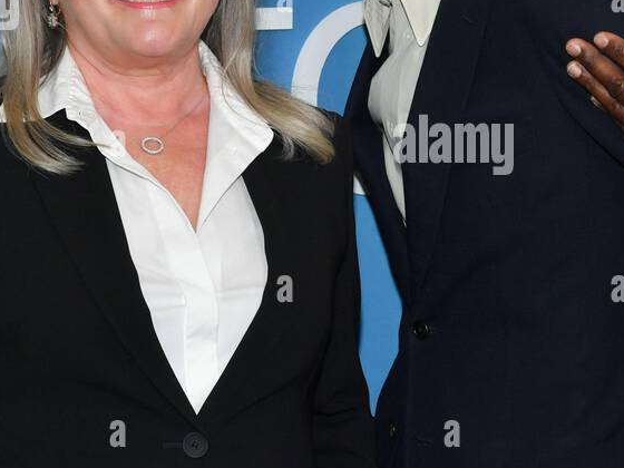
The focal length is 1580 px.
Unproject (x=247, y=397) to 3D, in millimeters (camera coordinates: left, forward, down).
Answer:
(102, 2561, 262)

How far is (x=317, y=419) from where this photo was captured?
9.24 feet

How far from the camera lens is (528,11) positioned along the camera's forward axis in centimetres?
264

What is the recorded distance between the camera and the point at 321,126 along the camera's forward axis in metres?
2.83

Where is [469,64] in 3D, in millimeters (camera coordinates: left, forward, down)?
(-269, 2678, -291)

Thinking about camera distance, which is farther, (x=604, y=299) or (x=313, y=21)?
(x=313, y=21)

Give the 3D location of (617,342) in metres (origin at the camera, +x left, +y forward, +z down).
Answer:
(-0.52, 2.65, 0.19)

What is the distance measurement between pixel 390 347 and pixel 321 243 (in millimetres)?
1097

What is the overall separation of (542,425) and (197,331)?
60 centimetres

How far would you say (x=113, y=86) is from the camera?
2753 millimetres

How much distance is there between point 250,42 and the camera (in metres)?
2.90

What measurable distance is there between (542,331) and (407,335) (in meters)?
0.27

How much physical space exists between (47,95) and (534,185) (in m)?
0.83

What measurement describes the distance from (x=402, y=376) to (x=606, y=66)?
703 mm

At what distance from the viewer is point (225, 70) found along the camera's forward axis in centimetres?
287

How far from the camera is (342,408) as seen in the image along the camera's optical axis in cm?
281

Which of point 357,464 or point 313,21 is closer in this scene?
point 357,464

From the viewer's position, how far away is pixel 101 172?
2.59 m

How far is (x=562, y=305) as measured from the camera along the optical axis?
2.62 m

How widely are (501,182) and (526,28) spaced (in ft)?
0.88
